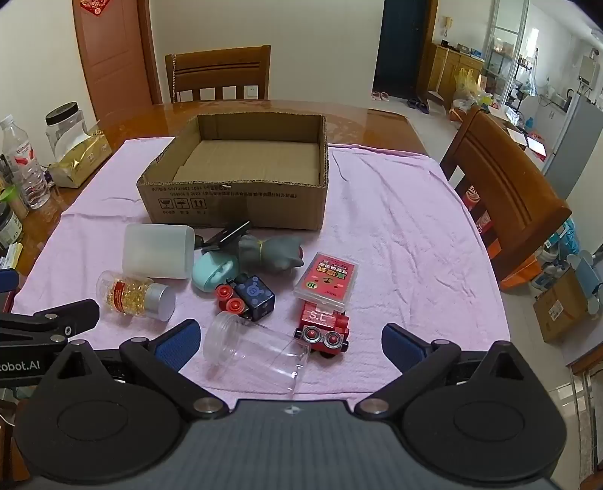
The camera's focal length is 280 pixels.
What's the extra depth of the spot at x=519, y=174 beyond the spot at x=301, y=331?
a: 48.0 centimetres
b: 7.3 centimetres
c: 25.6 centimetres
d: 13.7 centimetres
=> d
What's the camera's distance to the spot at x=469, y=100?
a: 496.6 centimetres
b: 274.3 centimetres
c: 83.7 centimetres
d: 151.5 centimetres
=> b
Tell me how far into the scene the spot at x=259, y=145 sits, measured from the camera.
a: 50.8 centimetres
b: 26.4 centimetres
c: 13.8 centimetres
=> a
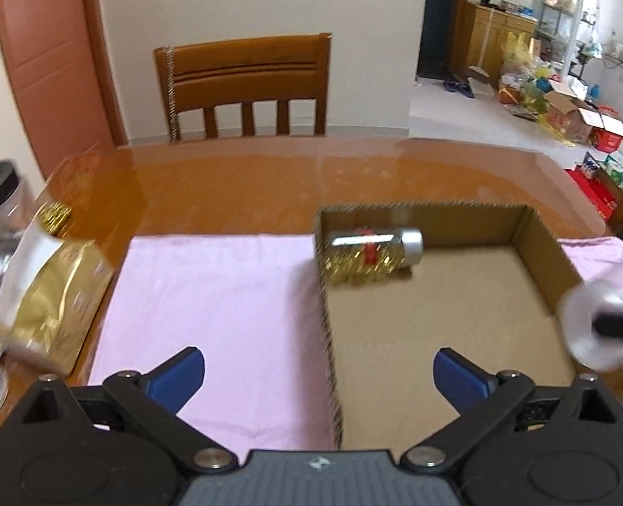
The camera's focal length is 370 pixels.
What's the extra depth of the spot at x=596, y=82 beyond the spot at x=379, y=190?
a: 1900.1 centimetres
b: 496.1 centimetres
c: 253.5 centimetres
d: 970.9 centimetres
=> c
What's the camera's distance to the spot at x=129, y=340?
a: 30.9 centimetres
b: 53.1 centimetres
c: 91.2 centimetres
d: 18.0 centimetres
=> a
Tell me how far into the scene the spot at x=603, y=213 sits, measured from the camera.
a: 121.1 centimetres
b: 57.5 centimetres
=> a
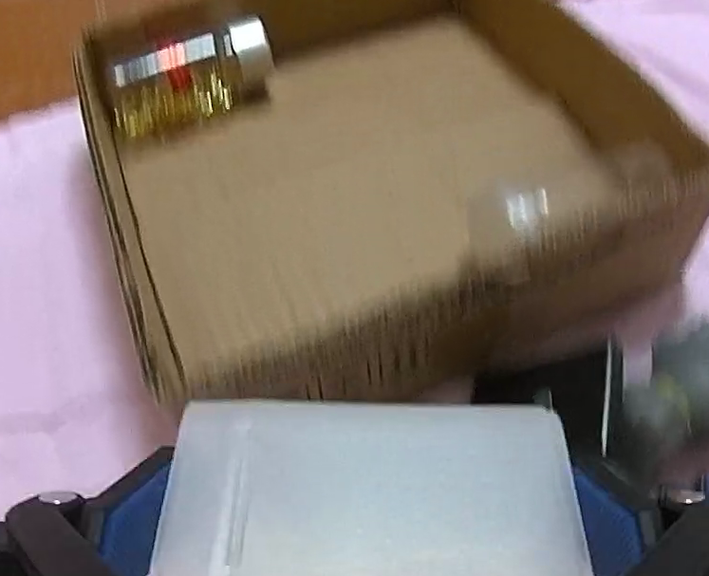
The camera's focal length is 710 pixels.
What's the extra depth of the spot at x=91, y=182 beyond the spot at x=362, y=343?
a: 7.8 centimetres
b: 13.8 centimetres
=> b
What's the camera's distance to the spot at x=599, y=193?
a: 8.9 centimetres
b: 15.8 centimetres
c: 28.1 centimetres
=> c
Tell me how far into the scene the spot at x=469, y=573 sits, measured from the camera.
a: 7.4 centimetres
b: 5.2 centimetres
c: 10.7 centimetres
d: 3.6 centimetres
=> c
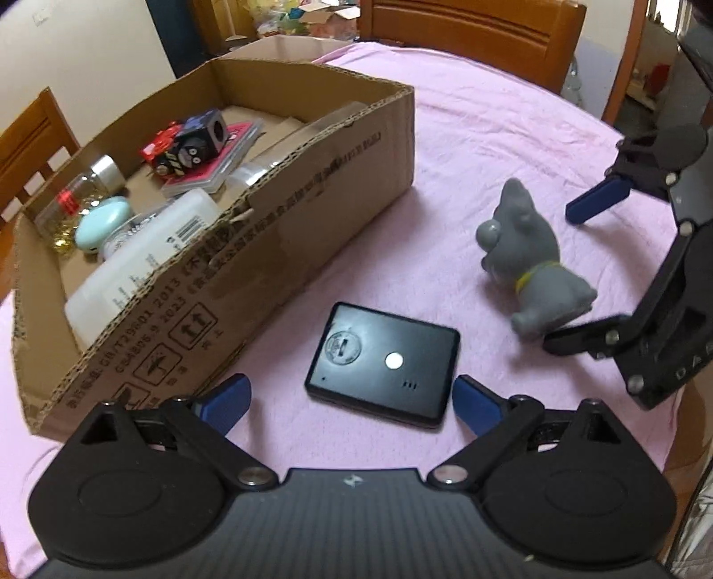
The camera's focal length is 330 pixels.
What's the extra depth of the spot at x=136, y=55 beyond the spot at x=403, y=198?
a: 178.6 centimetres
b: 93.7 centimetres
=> b
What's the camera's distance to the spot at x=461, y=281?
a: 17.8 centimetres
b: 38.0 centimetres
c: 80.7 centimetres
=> a
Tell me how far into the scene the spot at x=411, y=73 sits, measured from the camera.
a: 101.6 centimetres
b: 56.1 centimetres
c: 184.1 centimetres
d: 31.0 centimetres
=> d
